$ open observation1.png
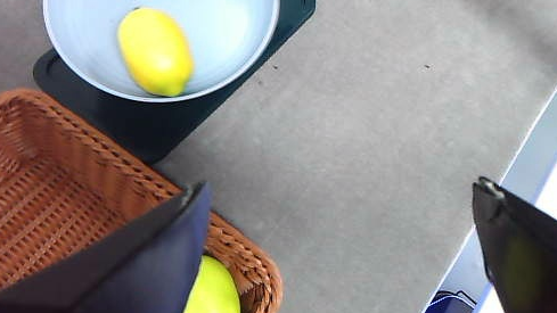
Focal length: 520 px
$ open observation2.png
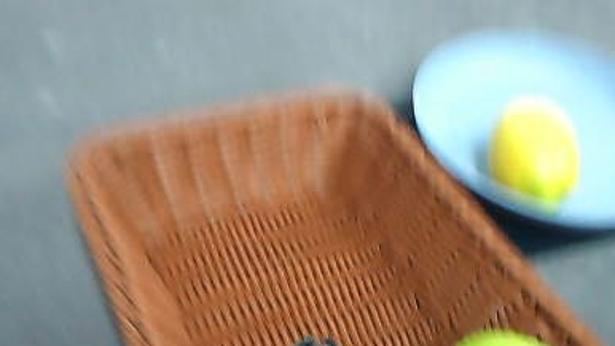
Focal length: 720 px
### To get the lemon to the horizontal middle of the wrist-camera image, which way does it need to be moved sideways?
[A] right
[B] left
[B]

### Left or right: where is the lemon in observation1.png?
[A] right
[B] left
[B]

